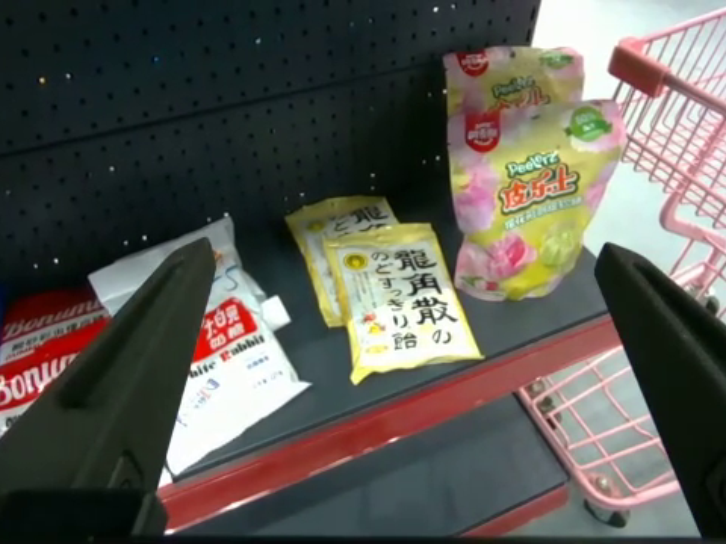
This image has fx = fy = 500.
Q1. Would you say the spot at pixel 263,269 lies more than 26 centimetres from where the camera is?
A1. Yes

Q2. camera-to-spot at pixel 515,491 minus camera-to-spot at pixel 67,268? No need to be exact.
A2. 22 centimetres more distance.

Q3. Range to the spot at pixel 292,100? No need to be exact.
A3. 55 centimetres from the camera.

Q4. How far into the scene is the spot at pixel 403,355, counting from the camera? No need to be exact.
A4. Its depth is about 48 centimetres.

Q5. what's the real distance the spot at pixel 263,269 to the spot at pixel 265,56
No need to be exact.
A5. I get 23 centimetres.

Q6. what is distance between the spot at pixel 67,268 and the spot at pixel 515,491
No need to be exact.
A6. roughly 72 centimetres

